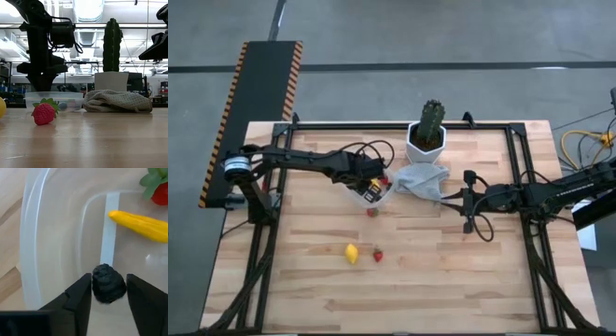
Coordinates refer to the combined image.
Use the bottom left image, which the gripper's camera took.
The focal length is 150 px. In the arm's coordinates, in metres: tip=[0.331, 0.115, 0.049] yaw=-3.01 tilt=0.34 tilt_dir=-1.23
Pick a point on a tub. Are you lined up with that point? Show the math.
Tub: pixel (45, 238)
Spot straight below the gripper: (109, 279)
Error right in the picture ≈ -0.069 m
Error up in the picture ≈ 0.035 m
Picture right, in the arm's axes = (cos(yaw), sin(yaw)) = (cos(-3.01), sin(-3.01)) = (-0.991, -0.131)
Picture up, in the arm's axes = (-sin(yaw), cos(yaw)) = (0.131, -0.991)
Move = error right × picture right + error up × picture up = -0.069 × (-0.991, -0.131) + 0.035 × (0.131, -0.991) = (0.073, -0.026) m
New position = tip + move = (0.331, 0.115) + (0.073, -0.026) = (0.404, 0.089) m
Distance to move = √(0.073² + (-0.026)²) = 0.077 m
Lined up (within 0.02 m)? 0.077 ≥ 0.02, so no
